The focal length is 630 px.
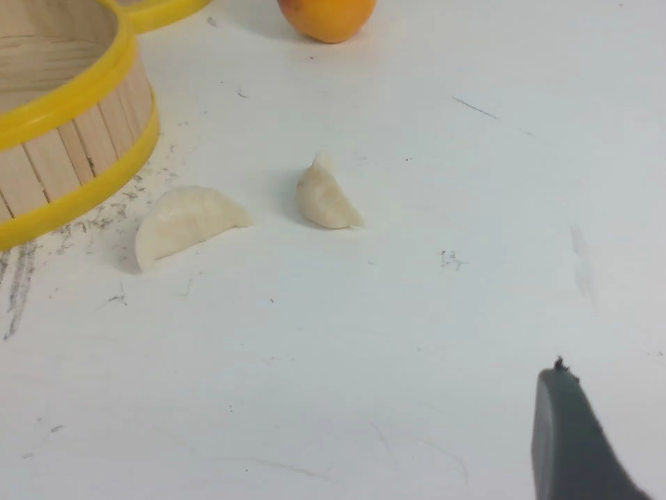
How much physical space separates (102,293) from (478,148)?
9.09 inches

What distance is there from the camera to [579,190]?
35.2 centimetres

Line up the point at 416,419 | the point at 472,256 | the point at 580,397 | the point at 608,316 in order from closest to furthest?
1. the point at 580,397
2. the point at 416,419
3. the point at 608,316
4. the point at 472,256

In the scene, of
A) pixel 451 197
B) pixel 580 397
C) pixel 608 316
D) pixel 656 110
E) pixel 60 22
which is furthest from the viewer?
pixel 60 22

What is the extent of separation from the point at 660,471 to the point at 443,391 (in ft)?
0.28

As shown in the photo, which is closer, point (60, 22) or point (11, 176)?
point (11, 176)

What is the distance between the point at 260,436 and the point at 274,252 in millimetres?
107

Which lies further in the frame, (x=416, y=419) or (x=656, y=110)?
(x=656, y=110)

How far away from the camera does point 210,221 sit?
0.34 m

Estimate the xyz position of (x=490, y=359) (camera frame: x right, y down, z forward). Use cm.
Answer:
(6.8, 4.7, 26.9)

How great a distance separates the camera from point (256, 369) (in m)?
0.28

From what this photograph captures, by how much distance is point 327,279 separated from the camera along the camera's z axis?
313 millimetres

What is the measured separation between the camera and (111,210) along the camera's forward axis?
36.7 cm

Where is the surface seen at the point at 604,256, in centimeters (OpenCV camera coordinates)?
(13.7, 0.3, 31.0)

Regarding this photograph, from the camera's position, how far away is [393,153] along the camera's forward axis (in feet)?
1.28

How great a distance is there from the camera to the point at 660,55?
1.519ft

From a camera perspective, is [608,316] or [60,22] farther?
[60,22]

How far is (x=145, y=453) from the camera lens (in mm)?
249

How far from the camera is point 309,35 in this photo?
0.51 meters

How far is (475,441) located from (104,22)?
0.35 metres

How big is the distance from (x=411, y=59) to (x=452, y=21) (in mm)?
77

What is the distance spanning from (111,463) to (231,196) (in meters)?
0.17

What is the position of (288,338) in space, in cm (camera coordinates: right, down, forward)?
(-2.0, 4.0, 28.7)
